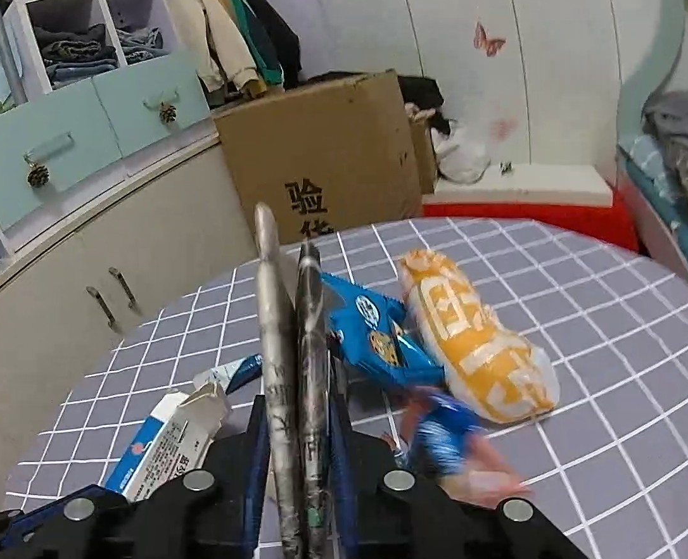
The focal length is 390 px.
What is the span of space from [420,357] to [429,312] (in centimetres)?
2.8

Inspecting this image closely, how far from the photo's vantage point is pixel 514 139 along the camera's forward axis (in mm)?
1373

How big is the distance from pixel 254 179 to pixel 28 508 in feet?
3.221

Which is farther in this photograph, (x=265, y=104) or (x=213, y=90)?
(x=213, y=90)

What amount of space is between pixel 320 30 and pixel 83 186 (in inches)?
42.24

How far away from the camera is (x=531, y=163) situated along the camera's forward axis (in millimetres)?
1379

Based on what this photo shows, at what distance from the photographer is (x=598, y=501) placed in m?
0.134

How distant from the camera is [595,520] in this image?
0.127 meters

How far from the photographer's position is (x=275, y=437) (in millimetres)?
87

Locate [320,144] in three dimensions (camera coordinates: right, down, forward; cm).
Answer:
(-5.3, -33.5, 92.8)

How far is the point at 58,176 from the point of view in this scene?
68.5 centimetres

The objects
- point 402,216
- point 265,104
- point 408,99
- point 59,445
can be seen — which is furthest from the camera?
point 408,99

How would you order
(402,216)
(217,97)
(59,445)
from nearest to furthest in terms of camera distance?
(59,445) < (402,216) < (217,97)

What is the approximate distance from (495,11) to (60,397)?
1.747 meters

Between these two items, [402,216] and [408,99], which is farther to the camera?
[408,99]

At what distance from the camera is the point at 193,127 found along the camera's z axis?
104.5cm

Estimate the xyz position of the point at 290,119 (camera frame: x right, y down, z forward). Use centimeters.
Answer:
(-12.4, -39.9, 91.0)

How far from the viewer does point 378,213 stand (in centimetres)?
99.1

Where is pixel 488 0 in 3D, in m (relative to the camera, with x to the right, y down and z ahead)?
(0.557, -1.023, 1.087)

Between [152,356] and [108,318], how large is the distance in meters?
0.546

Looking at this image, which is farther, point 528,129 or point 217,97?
point 528,129

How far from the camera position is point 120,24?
87.5cm

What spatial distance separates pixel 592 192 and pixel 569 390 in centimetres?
118.6
